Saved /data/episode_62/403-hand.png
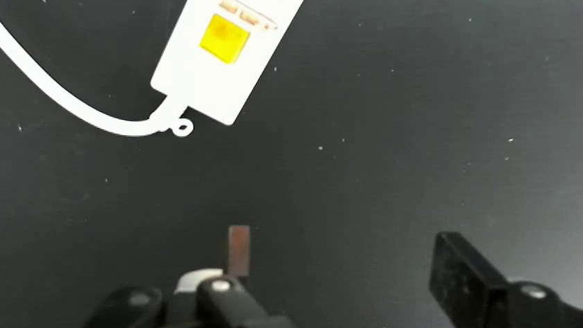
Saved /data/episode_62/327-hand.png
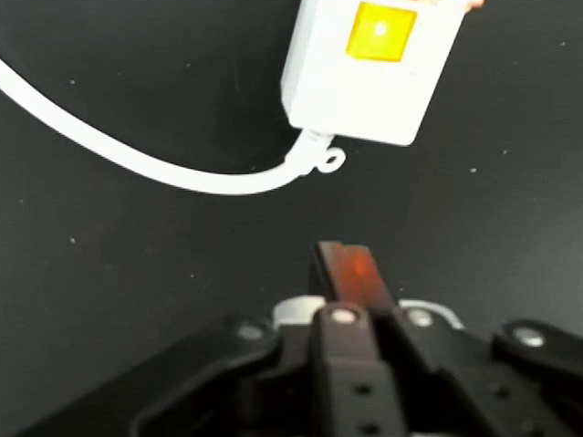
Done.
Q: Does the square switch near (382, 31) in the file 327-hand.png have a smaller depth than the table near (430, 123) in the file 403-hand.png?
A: Yes.
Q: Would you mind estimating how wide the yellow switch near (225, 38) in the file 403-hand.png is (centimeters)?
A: 2.0
